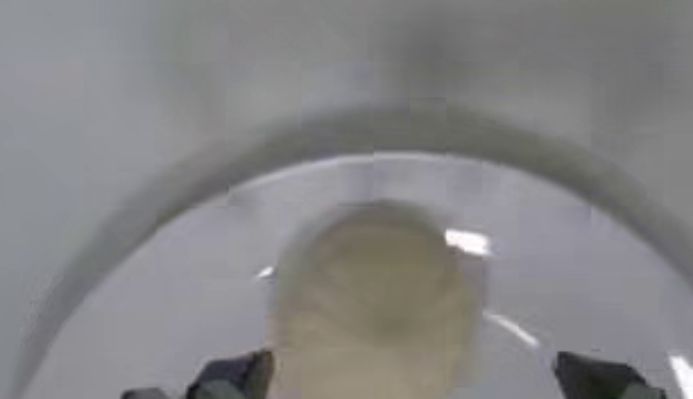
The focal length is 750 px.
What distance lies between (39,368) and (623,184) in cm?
25.3

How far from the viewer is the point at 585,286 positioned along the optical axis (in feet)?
1.022

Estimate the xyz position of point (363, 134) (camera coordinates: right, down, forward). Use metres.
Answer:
(0.008, -0.028, 0.324)

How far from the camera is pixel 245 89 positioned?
325mm

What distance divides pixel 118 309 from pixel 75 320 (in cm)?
1.7

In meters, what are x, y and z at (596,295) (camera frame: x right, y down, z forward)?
(0.106, 0.041, 0.312)

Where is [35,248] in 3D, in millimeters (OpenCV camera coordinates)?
(-129, 20, 317)

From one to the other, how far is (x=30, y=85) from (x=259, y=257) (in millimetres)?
122

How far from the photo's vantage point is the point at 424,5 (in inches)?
12.96

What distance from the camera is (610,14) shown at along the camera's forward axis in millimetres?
331

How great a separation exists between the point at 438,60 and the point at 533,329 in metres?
0.123

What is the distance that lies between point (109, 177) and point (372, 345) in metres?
0.130

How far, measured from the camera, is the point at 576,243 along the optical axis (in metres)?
0.310

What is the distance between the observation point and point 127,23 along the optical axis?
12.83 inches

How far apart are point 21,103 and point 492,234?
0.206 metres

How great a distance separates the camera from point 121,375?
30.4 cm

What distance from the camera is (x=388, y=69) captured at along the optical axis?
0.327 meters

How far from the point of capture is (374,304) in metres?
0.312
